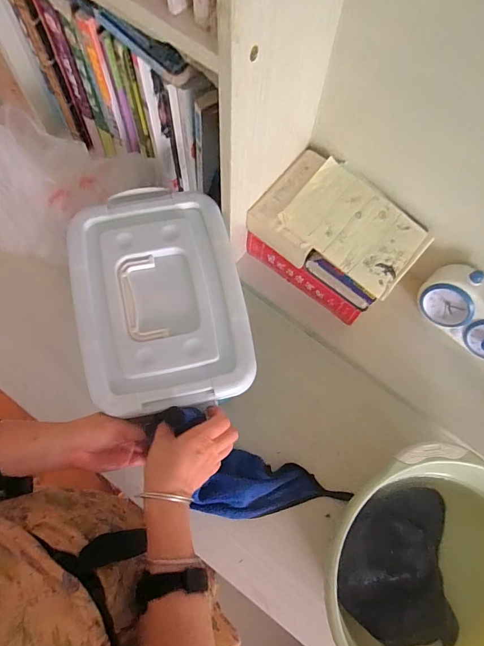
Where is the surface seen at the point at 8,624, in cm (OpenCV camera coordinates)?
(-13.5, 17.5, 17.7)

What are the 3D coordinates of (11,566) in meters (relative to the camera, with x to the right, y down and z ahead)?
(-0.153, 0.163, 0.212)

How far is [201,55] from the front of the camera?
15.65 inches

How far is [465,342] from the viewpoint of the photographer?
1.973ft

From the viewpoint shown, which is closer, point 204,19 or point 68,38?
point 204,19

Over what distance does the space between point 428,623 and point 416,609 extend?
23 mm

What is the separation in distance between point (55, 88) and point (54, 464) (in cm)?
60.6

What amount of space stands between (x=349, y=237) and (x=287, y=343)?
180 mm

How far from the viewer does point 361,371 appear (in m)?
0.608

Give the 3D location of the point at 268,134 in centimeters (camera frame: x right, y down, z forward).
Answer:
(3.2, -21.6, 53.6)

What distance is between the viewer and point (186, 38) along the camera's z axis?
15.87 inches

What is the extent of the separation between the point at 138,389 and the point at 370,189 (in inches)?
17.42

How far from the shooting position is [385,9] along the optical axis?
0.478 m

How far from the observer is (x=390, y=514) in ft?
1.535

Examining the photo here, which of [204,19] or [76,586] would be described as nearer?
[76,586]

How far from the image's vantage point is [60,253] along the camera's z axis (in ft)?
2.003

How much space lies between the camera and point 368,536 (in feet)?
1.478

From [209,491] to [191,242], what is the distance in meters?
0.337

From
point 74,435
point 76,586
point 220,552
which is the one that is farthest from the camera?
point 220,552

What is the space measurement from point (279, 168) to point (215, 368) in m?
0.321

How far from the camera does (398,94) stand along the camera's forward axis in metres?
0.536

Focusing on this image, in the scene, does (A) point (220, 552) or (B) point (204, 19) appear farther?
(A) point (220, 552)

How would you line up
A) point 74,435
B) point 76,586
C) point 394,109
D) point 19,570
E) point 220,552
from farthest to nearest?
point 394,109 > point 220,552 > point 74,435 > point 76,586 > point 19,570
